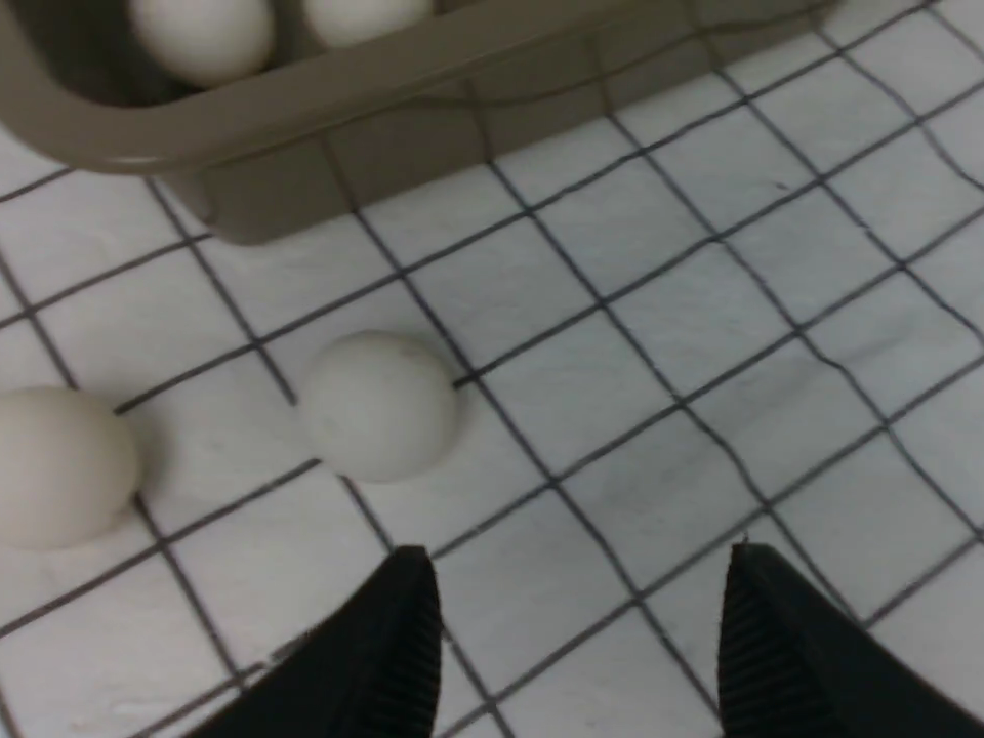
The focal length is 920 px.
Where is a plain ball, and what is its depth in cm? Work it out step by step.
Position in the image: (377, 398)
Edges: (356, 334), (402, 479)
Apparent size = sqrt((402 - 356)^2 + (479 - 334)^2) = 152 px
Real size ≈ 4.2 cm
Distance from the camera = focal length * real size / apparent size = 920 * 4.2 / 152 = 25.4 cm
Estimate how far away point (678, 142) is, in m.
0.336
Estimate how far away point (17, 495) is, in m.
0.221
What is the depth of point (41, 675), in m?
0.231
